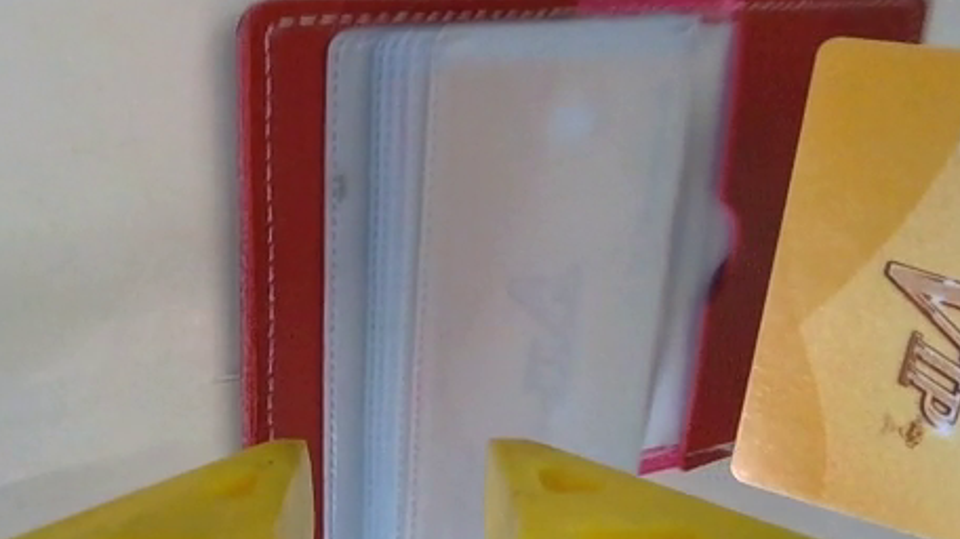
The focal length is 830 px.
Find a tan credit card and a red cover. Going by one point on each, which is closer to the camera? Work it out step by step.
Tan credit card: at (910, 323), depth ~ 13.8 cm
Red cover: at (784, 28), depth ~ 16.1 cm
Depths: 13.8 < 16.1
Answer: tan credit card
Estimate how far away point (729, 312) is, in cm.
17.4
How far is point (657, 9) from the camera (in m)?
0.15
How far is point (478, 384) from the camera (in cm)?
13.2
